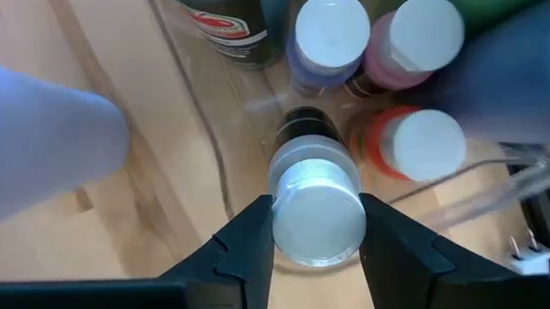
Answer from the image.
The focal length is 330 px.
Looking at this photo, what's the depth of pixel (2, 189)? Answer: Approx. 12.4 cm
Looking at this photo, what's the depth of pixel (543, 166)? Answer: Approx. 21.0 cm
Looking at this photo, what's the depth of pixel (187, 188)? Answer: Approx. 23.1 cm
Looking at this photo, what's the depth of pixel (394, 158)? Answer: Approx. 12.3 cm
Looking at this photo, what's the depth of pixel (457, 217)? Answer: Approx. 22.5 cm
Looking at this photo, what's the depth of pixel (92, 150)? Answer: Approx. 18.6 cm
